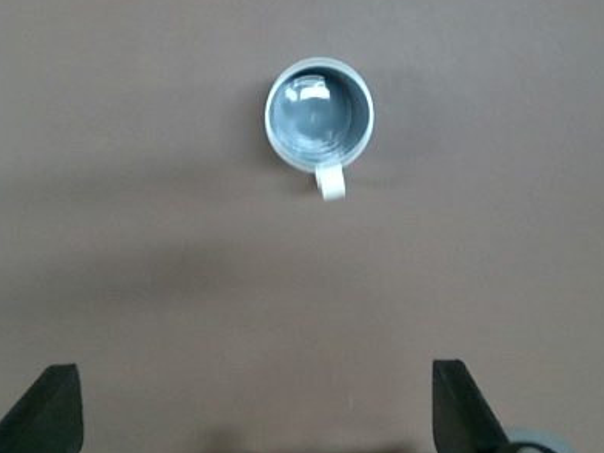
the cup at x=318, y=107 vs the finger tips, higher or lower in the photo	Higher
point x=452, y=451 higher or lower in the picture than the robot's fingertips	Lower
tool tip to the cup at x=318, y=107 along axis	35.8 centimeters
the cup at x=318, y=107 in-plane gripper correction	Right by 3.3 centimeters / up by 6.0 centimeters
